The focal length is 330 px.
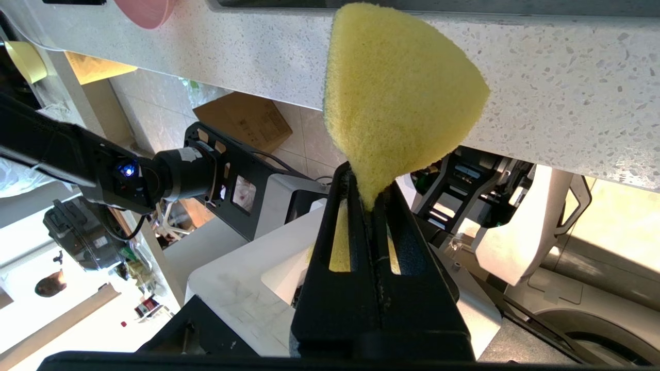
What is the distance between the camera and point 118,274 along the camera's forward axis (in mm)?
1565

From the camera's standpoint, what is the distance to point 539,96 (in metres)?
0.233

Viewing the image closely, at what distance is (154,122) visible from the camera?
2.653 metres

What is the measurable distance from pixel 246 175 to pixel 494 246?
0.828 metres

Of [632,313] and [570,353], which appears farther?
[632,313]

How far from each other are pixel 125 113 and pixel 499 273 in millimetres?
3287

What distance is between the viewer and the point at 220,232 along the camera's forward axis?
6.609 feet

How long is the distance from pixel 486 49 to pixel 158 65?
51.6cm

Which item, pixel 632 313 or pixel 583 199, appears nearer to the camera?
pixel 583 199

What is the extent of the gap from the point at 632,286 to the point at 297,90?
49.76 inches

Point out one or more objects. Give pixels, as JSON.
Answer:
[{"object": "sponge", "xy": [396, 93]}]

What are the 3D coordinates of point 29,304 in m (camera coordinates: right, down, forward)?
(-2.858, 1.123, 3.140)

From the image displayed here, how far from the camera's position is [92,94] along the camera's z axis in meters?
2.884

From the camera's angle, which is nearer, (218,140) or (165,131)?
(218,140)

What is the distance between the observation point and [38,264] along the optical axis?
3262mm

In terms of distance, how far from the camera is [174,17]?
1.497 ft

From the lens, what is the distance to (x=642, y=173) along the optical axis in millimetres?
217

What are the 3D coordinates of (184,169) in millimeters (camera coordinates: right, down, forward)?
(-235, -27, 535)
